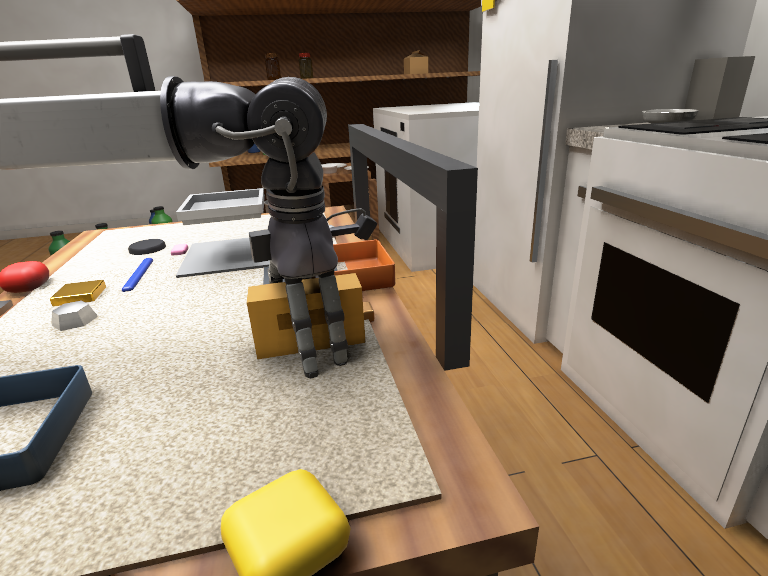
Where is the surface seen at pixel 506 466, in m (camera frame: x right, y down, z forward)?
(0.397, 0.579, 1.453)

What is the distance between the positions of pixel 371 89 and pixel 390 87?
182mm

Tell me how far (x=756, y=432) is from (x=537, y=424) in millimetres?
650

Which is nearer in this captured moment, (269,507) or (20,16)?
(269,507)

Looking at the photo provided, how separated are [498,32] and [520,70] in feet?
0.936

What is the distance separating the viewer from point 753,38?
202.3 cm

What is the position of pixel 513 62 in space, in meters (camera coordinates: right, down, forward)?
(0.568, -0.990, 1.967)

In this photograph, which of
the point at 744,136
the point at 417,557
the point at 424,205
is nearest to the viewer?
the point at 417,557

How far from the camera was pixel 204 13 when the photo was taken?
356.0cm

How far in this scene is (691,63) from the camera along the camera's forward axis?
5.690ft

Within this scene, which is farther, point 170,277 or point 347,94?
point 347,94

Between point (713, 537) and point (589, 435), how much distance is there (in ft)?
1.398

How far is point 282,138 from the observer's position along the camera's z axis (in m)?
0.408

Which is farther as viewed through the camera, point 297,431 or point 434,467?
point 297,431

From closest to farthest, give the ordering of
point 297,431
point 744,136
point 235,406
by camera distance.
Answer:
point 297,431 < point 235,406 < point 744,136

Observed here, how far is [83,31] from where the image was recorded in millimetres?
3668

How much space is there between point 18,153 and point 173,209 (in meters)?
4.361

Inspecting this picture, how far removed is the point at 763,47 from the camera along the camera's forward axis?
1.988 m

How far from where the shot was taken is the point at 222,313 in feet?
2.104

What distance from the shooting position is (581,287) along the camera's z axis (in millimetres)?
1695

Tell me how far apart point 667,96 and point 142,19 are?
13.028 ft

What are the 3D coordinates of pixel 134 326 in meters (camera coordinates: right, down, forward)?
(-0.343, 0.053, 0.617)

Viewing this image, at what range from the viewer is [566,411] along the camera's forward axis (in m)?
1.679
